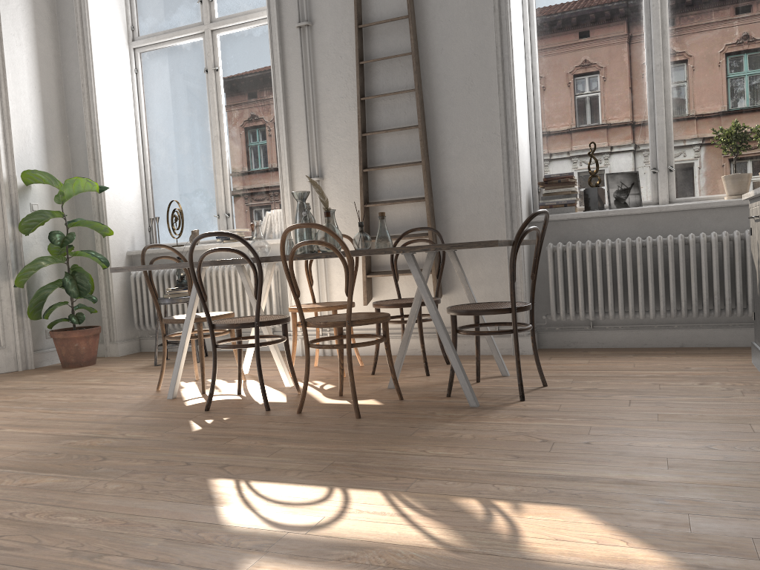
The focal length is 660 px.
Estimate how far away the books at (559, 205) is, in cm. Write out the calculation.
Endpoints: (539, 205), (576, 206)
Physical size ≈ 26.3 cm
Size in pixels = √((576 − 539)² + (206 − 205)²) = 37 px
Depth = focal length × physical size ÷ size in pixels = 660 × 26.3 ÷ 37 = 469.1 cm
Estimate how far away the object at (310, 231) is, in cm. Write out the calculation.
Endpoints: (308, 203), (311, 253)
Physical size ≈ 29.2 cm
Size in pixels = √((311 − 308)² + (253 − 203)²) = 50 px
Depth = focal length × physical size ÷ size in pixels = 660 × 29.2 ÷ 50 = 385.4 cm
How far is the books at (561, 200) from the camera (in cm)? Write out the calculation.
Endpoints: (540, 201), (577, 199)
Physical size ≈ 26.5 cm
Size in pixels = √((577 − 540)² + (201 − 199)²) = 37 px
Depth = focal length × physical size ÷ size in pixels = 660 × 26.5 ÷ 37 = 472.7 cm
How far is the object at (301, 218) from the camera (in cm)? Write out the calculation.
Endpoints: (301, 191), (304, 253)
Physical size ≈ 38.2 cm
Size in pixels = √((304 − 301)² + (253 − 191)²) = 62 px
Depth = focal length × physical size ÷ size in pixels = 660 × 38.2 ÷ 62 = 406.6 cm
